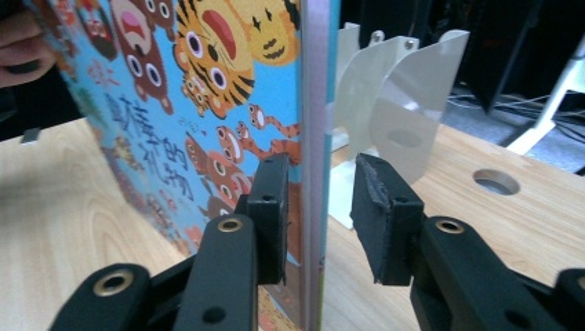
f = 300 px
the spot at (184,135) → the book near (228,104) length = 6 cm.
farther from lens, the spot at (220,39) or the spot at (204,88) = The spot at (204,88).
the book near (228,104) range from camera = 14 cm.
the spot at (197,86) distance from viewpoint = 14 cm.
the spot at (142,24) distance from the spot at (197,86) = 5 cm.
